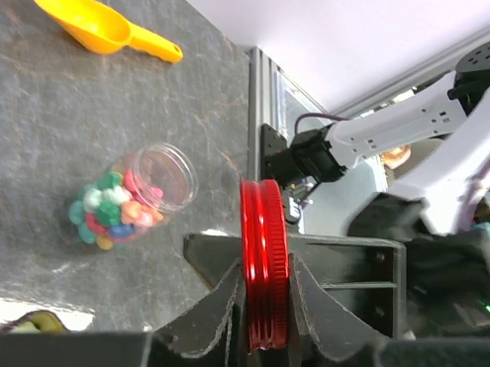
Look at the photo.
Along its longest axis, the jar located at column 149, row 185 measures 128 millimeters.
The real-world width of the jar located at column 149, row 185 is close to 72 millimeters.
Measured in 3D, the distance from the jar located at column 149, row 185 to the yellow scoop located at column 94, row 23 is 264 millimeters.
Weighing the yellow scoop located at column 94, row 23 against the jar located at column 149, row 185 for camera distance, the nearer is the jar.
